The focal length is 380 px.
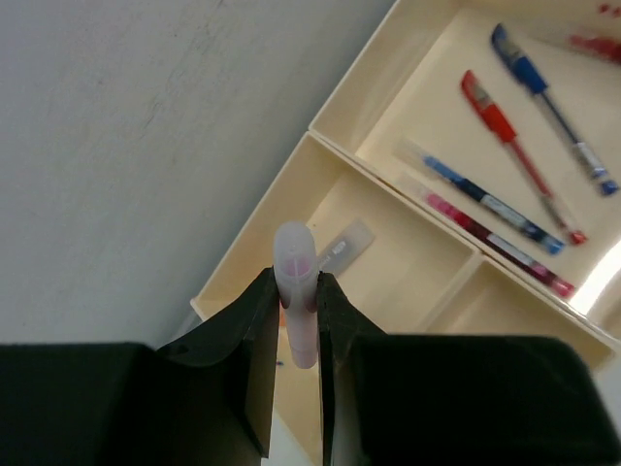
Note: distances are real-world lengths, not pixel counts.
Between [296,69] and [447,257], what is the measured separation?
0.216 meters

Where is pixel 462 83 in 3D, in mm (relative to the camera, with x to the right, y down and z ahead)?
(115, -116, 292)

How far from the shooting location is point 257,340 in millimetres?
84

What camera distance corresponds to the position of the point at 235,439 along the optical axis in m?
0.068

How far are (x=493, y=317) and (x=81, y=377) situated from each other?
272 millimetres

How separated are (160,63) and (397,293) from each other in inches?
9.58

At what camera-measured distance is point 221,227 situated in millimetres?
411

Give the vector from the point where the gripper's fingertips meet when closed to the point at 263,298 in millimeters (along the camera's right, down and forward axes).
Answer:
(-8, 1, -37)

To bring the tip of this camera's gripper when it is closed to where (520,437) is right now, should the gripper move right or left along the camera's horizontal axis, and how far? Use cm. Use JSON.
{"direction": "right", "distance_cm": 2.3}

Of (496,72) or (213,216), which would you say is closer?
(496,72)

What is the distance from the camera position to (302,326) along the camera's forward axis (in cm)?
15.0

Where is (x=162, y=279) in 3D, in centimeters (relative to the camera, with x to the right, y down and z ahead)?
(-16.0, 4.8, 40.0)

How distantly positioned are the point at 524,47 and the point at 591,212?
130mm

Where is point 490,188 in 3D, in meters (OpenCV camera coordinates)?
(0.126, -0.032, 0.271)

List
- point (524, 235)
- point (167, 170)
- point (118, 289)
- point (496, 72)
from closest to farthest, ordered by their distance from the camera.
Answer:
1. point (524, 235)
2. point (496, 72)
3. point (167, 170)
4. point (118, 289)

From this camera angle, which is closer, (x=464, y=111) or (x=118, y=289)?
(x=464, y=111)

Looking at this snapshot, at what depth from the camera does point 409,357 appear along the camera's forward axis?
0.108 feet

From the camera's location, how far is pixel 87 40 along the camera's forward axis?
0.767ft

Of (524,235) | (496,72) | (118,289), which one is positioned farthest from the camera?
(118,289)

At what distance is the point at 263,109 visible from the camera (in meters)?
0.354

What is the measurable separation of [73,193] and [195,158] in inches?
3.94

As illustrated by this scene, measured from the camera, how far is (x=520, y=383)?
1.23 inches

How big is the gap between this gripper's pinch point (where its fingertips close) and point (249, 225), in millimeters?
155

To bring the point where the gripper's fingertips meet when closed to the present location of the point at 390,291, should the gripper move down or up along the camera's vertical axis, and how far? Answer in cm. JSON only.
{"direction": "down", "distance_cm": 2.7}

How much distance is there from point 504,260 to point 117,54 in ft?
0.887

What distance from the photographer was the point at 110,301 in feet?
1.218

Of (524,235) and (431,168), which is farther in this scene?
(431,168)
